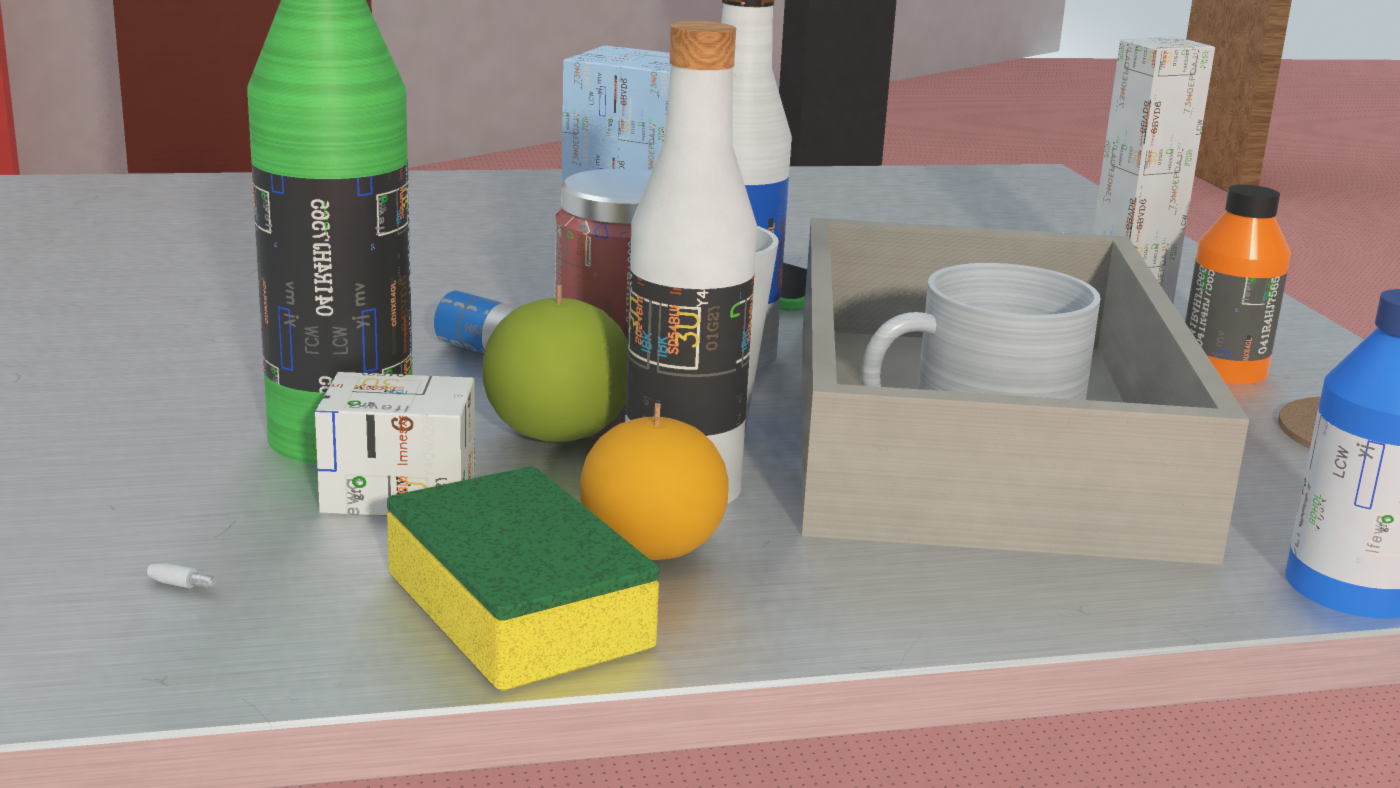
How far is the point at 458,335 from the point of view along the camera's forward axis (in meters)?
0.977

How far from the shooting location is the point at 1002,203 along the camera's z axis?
4.519ft

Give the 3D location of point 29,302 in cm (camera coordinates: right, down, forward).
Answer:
(-42.9, -5.8, 103.6)

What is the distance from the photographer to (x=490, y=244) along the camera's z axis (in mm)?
1199

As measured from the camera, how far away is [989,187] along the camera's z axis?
142.7cm

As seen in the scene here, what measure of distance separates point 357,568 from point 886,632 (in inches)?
9.35

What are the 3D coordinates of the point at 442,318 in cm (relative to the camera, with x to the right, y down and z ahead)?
(-15.6, -4.6, 98.1)

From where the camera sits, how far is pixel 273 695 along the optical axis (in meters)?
0.630

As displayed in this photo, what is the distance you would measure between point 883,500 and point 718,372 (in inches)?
3.91

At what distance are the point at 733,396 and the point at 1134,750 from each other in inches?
42.52

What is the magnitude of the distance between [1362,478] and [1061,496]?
0.432 ft

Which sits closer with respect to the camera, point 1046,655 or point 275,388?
point 1046,655

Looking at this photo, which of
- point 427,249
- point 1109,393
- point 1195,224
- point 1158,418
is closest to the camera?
point 1158,418

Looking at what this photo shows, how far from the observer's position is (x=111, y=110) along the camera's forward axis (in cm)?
323.8

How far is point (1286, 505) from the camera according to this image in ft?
2.745

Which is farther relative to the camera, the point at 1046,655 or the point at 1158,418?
the point at 1158,418

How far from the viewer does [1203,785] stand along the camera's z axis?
5.404ft
